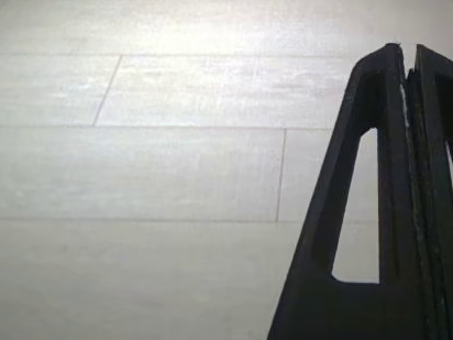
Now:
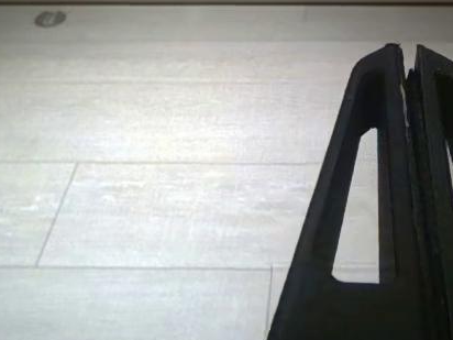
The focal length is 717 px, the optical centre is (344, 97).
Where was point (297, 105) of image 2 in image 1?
[305, 15]
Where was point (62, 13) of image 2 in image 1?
out of view
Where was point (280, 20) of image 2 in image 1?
out of view
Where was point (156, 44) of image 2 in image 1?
out of view
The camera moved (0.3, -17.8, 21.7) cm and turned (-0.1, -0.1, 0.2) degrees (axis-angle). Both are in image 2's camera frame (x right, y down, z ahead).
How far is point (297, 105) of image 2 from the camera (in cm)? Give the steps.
Match in image 1: (305, 15)
Lens distortion: small
Corrected for the turn = (305, 15) rotated by (0.1, 0.1, -0.2) degrees = (306, 14)
Shift in y = 14 - 105 = -91 px
Pixels from centre = 14 - 97 = -83 px
Depth = (focal length · move down - pixels from centre · move ahead) / shift = (717 · (-17.8) - (-83) · 21.7) / (-91) = (-12762.6 - (-1801.1)) / (-91) = -10961.5 / (-91) = 120.5 cm
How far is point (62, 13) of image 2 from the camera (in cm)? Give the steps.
Match in image 1: out of view, so can't triangulate
Depth by eye ≈ 140.6 cm
